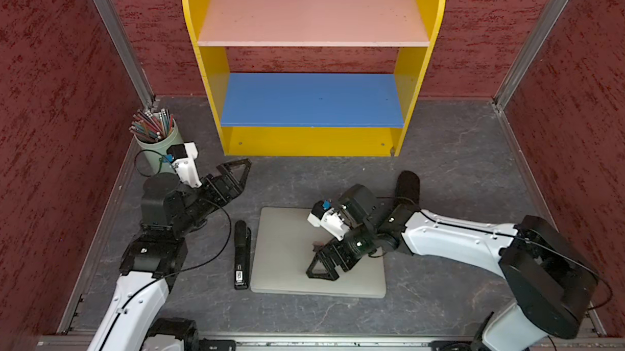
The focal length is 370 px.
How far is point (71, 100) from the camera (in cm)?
86.9
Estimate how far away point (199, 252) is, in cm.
90.0
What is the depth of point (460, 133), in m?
1.145
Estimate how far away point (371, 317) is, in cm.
81.3
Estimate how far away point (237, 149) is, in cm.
108.9
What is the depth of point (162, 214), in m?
0.565
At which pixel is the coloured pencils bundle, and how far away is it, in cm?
(153, 126), 98.5 cm
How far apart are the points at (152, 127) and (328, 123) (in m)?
0.467
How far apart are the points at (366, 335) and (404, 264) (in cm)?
18.3
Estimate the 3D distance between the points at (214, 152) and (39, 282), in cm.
49.6
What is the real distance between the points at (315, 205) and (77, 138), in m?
0.599
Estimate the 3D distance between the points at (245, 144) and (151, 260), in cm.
56.9
